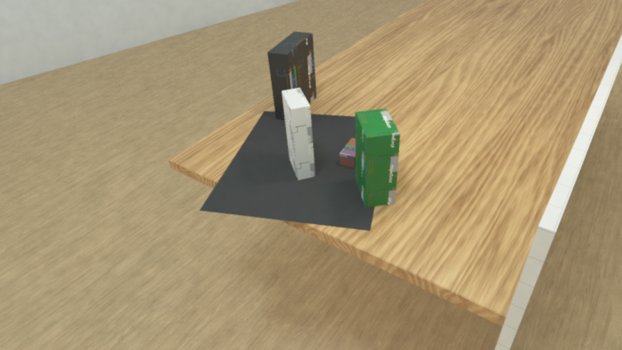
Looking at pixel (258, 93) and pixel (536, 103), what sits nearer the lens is pixel (536, 103).
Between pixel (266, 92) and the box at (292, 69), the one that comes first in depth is the box at (292, 69).
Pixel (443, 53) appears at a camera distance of 1.51 m.
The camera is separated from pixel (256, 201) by 0.93 m.
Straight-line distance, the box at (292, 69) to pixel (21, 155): 2.10 m.
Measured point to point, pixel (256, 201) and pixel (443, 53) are 0.95 m apart.
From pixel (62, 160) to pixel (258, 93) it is 1.25 m.
